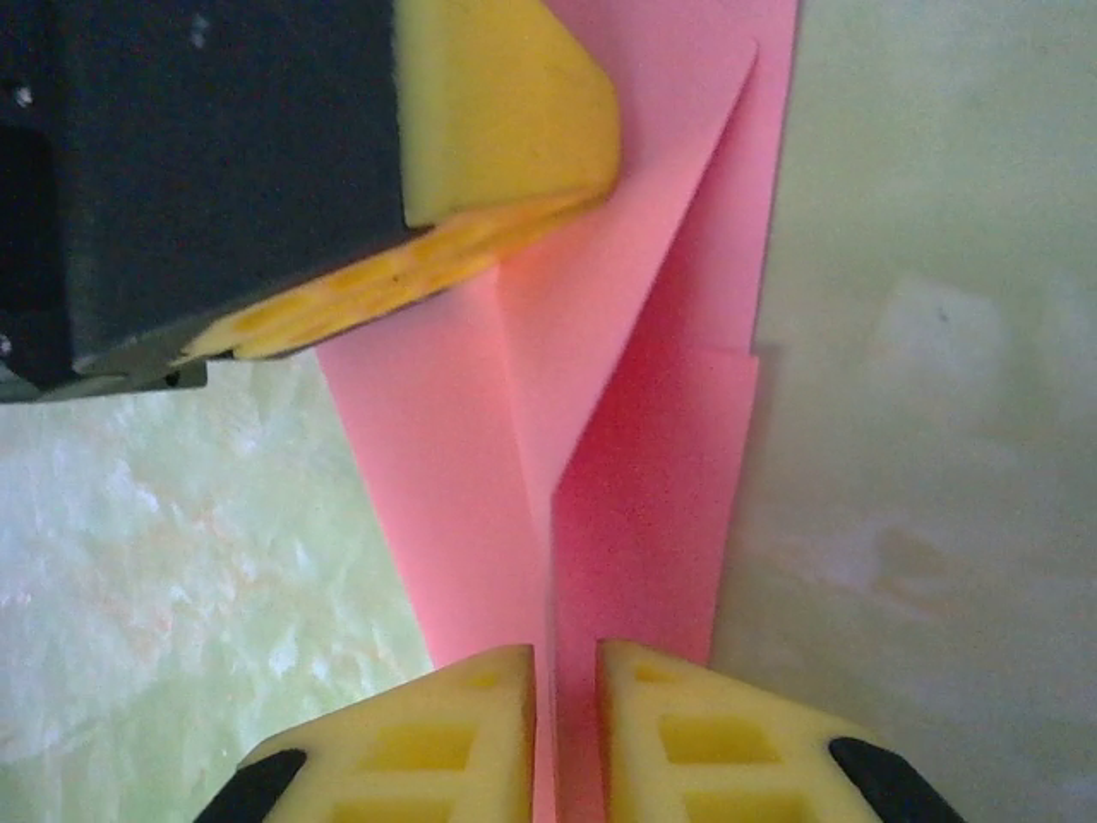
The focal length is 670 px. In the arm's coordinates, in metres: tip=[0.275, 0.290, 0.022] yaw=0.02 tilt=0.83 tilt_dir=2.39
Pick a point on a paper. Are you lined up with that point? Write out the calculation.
Paper: pixel (545, 419)
Going straight down, the gripper lands at: (595, 663)
Gap right in the picture ≈ -0.006 m
Gap up in the picture ≈ 0.037 m
Picture right, in the arm's axes = (cos(yaw), sin(yaw)) = (cos(0.02), sin(0.02)) = (1.000, 0.020)
Picture up, in the arm's axes = (-sin(yaw), cos(yaw)) = (-0.020, 1.000)
Move = gap right · picture right + gap up · picture up = -0.006 · (1.000, 0.020) + 0.037 · (-0.020, 1.000) = (-0.007, 0.037) m
New position = tip + move = (0.275, 0.290) + (-0.007, 0.037) = (0.268, 0.327) m
Distance to move = √((-0.007)² + 0.037²) = 0.038 m
Lined up (within 0.02 m)? 0.038 ≥ 0.02, so no
